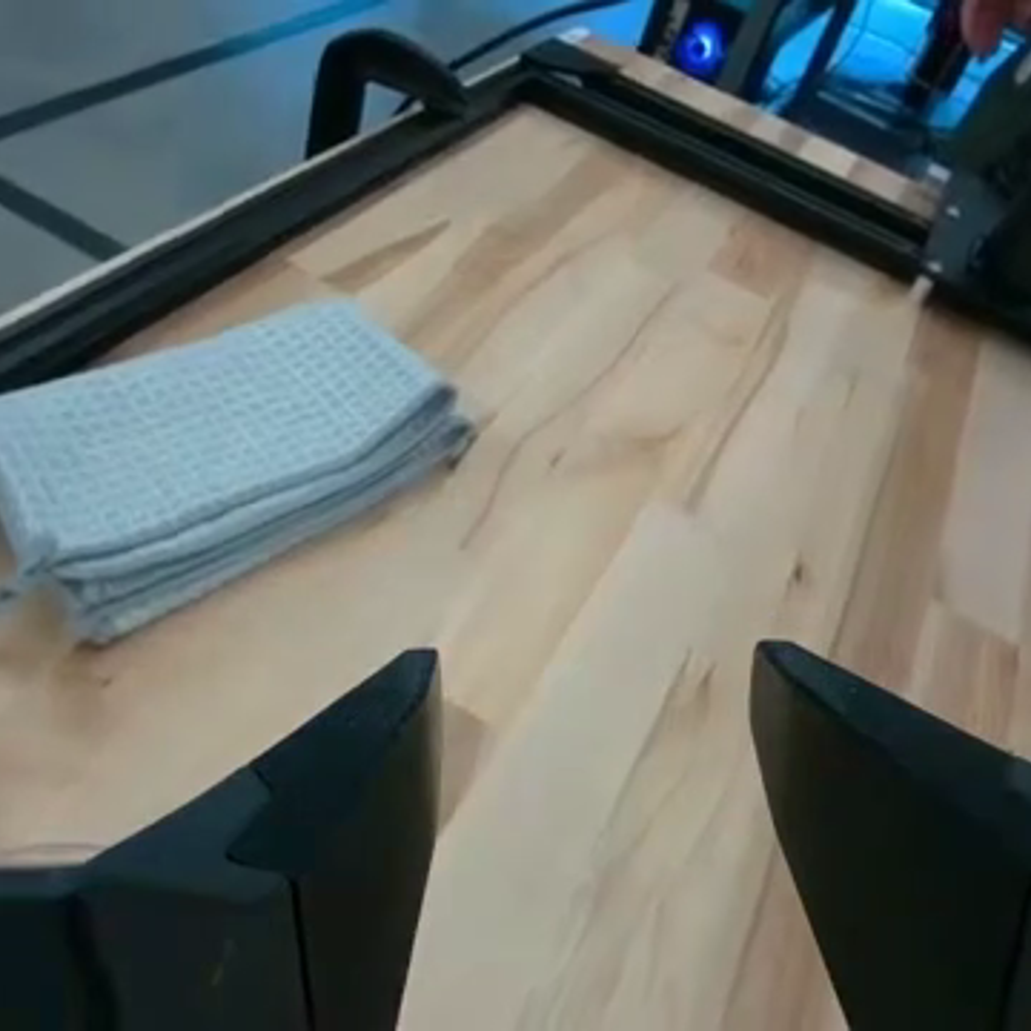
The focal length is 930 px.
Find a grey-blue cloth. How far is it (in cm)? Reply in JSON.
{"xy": [170, 462], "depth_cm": 33.5}
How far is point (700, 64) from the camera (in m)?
2.338
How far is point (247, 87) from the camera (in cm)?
240.1
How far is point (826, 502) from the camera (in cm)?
44.8
